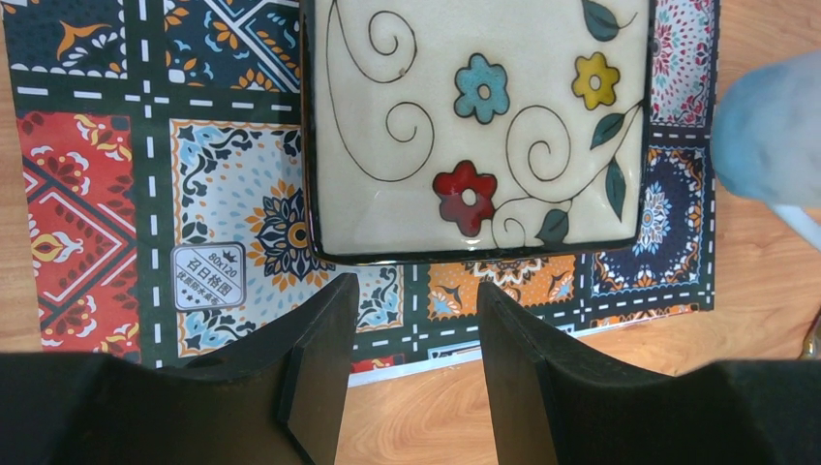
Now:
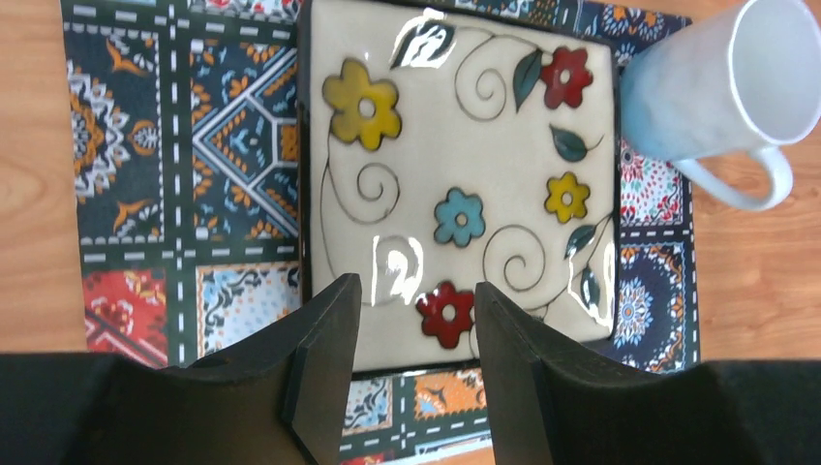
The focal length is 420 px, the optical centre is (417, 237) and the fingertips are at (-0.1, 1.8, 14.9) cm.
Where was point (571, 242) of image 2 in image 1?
[598, 132]
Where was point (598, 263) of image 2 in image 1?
[625, 156]
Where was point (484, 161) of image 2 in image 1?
[510, 26]
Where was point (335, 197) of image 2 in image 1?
[343, 43]
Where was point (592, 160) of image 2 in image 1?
[623, 40]
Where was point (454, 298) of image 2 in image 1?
[474, 182]
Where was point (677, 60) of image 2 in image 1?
out of view
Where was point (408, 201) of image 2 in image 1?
[426, 61]
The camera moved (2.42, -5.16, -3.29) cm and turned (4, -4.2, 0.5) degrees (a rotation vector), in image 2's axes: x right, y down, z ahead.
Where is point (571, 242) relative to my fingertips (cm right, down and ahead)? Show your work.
Match in image 1: (598, 132)
Lens distortion: small
With the camera's turn undone = (598, 132) rotated by (-4, 4.2, -0.5) degrees = (632, 158)
Parallax in y = 158 - 242 = -84 px
Pixels from centre = 158 - 237 = -79 px
Depth = (focal length * move down - pixels from centre * move ahead) / parallax = (420 * (-5.16) - (-79) * (-3.29)) / (-84) = (-2167.2 - 259.91) / (-84) = -2427.11 / (-84) = 28.9 cm
Right of the camera = (x - centre x) * depth / focal length = (571 - 417) * 28.9 / 420 = 10.6 cm
Down from the camera = (y - centre y) * depth / focal length = (242 - 237) * 28.9 / 420 = 0.3 cm
From the fingertips = (right, down, depth) - fingertips = (10.6, 0.3, 28.9) - (-0.1, 1.8, 14.9) = (10.7, -1.5, 14.0) cm
Between the fingers? no
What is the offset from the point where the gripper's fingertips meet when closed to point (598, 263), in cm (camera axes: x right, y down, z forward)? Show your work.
Match in image 1: (625, 156)
Lens distortion: small
With the camera's turn undone = (625, 156) rotated by (-4, 4.2, -0.5) degrees = (662, 181)
Parallax in y = 181 - 263 = -82 px
Pixels from centre = 181 - 237 = -56 px
Depth = (focal length * move down - pixels from centre * move ahead) / parallax = (420 * (-5.16) - (-56) * (-3.29)) / (-82) = (-2167.2 - 184.24) / (-82) = -2351.44 / (-82) = 28.7 cm
Right of the camera = (x - centre x) * depth / focal length = (598 - 417) * 28.7 / 420 = 12.4 cm
Down from the camera = (y - centre y) * depth / focal length = (263 - 237) * 28.7 / 420 = 1.8 cm
From the fingertips = (right, down, depth) - fingertips = (12.4, 1.8, 28.7) - (-0.1, 1.8, 14.9) = (12.5, 0.0, 13.8) cm
Between the fingers? no
